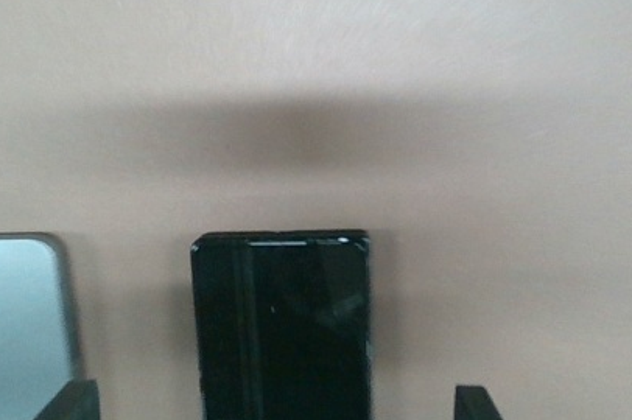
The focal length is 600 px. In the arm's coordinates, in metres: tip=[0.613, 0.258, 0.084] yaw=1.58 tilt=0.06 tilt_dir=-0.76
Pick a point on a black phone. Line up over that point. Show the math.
Black phone: at (282, 297)
Going straight down, the gripper lands at: (301, 304)
Gap right in the image ≈ -0.007 m
Gap up in the image ≈ 0.003 m
Image right, in the arm's axes = (cos(yaw), sin(yaw)) = (cos(1.58), sin(1.58)) = (-0.009, 1.000)
Image up, in the arm's axes = (-sin(yaw), cos(yaw)) = (-1.000, -0.009)
Move = gap right × image right + gap up × image up = -0.007 × (-0.009, 1.000) + 0.003 × (-1.000, -0.009) = (-0.003, -0.007) m
Target = tip + move = (0.613, 0.258) + (-0.003, -0.007) = (0.610, 0.251) m
Distance to move = √((-0.003)² + (-0.007)²) = 0.008 m
Lined up before the move (within 0.02 m)? 0.008 < 0.02, so yes
